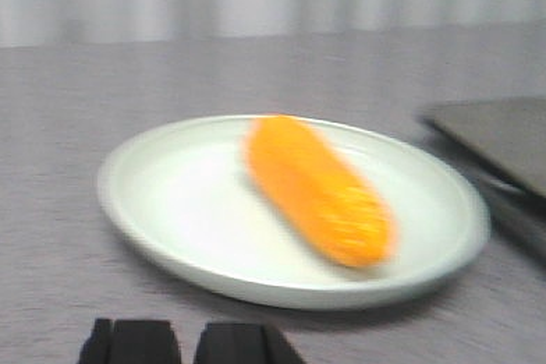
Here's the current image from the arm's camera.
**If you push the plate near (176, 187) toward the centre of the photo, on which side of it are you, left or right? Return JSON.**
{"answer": "left"}

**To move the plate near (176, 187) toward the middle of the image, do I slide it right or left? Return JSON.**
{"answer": "right"}

